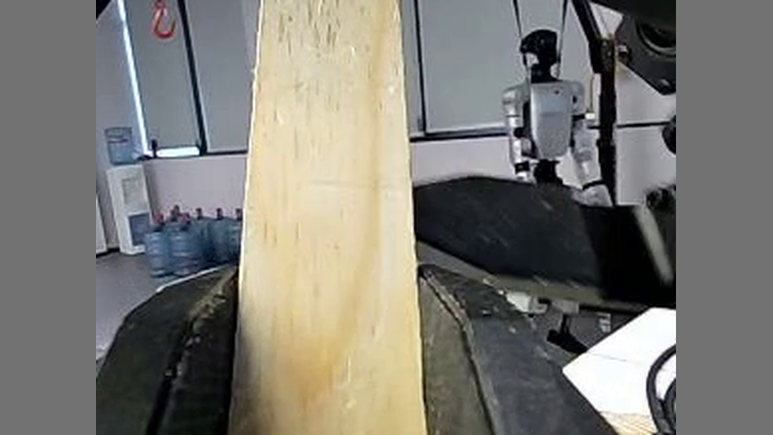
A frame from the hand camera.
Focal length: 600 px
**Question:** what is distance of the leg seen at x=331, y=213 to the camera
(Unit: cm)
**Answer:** About 9.4 cm.

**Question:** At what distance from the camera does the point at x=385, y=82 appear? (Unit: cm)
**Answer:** About 10.8 cm.

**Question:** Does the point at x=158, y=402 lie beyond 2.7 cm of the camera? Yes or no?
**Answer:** Yes.

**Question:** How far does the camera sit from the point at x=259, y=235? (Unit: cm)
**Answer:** About 9.1 cm.

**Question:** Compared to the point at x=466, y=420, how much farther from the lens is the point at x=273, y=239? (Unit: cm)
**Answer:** About 2.3 cm.

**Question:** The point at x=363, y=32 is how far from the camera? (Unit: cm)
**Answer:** About 11.2 cm.

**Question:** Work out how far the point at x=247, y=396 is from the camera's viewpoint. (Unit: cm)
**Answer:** About 7.9 cm.

